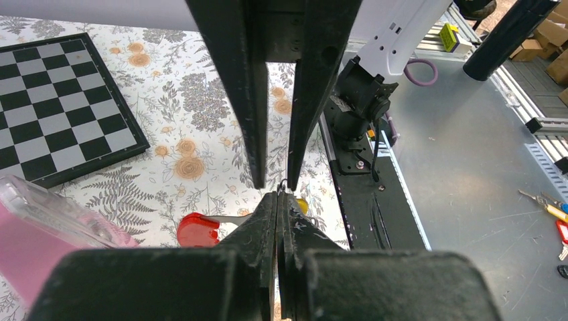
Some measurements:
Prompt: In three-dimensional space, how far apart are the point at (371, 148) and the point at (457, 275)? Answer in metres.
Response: They're about 0.531 metres apart.

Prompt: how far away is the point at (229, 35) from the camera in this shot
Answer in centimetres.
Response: Estimated at 11.1 centimetres.

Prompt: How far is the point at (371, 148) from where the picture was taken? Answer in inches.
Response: I'd say 21.3 inches.

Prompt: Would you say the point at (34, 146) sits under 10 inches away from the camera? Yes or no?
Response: no

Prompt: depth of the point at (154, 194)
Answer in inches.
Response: Around 16.6 inches.

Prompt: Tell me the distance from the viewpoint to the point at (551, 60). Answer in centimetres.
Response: I'd say 262.2 centimetres.

